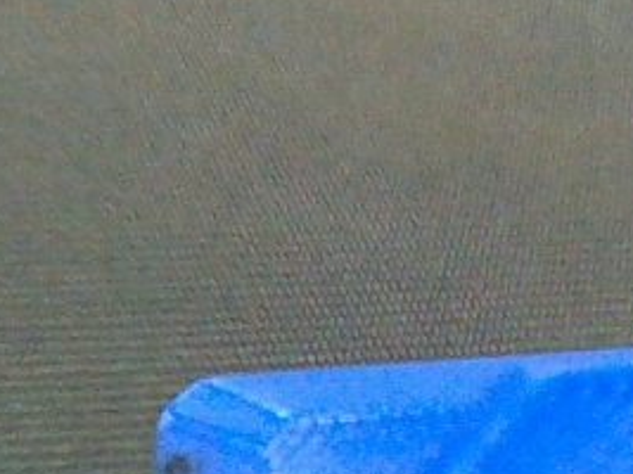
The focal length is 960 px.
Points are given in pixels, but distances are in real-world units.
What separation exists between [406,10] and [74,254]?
0.11m

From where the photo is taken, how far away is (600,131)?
221 millimetres

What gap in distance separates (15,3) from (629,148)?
15.7 centimetres

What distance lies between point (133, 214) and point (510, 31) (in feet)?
0.36

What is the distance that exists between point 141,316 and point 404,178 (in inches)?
2.54

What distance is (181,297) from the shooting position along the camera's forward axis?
0.19 metres

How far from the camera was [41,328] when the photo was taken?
0.18m

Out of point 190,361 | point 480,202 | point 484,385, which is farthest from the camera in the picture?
point 480,202

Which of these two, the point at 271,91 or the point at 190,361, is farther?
the point at 271,91

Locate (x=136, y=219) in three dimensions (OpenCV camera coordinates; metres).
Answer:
(-0.037, -0.003, 0.202)

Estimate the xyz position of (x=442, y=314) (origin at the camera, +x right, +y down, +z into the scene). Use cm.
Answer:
(2.5, 1.5, 18.6)

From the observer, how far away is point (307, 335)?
18.2cm

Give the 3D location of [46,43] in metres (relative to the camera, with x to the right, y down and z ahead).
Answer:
(-0.065, -0.047, 0.241)

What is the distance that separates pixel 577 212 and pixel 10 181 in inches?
4.74

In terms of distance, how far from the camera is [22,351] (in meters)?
0.18

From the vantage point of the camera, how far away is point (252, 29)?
0.25m

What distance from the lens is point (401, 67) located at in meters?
0.24

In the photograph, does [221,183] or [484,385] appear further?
[221,183]

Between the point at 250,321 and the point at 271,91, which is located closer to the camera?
the point at 250,321

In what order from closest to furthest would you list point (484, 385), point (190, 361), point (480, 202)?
point (484, 385), point (190, 361), point (480, 202)

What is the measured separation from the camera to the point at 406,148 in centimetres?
21.7

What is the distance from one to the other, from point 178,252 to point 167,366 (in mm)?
27

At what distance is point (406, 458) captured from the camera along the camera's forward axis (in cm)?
6.7
